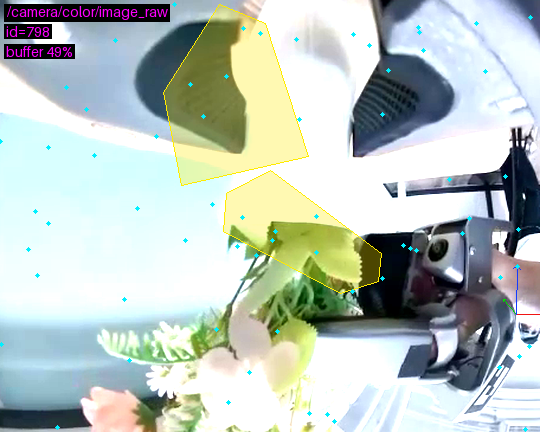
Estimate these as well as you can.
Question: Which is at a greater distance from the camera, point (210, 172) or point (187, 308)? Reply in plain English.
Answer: Point (210, 172) is further.

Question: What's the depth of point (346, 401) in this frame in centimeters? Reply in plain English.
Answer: Around 74.2 cm.

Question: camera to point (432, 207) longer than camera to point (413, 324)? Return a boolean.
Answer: True

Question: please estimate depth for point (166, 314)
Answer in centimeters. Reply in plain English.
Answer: About 71.5 cm from the camera.

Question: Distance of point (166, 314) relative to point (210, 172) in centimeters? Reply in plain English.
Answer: I get 71.9 cm.

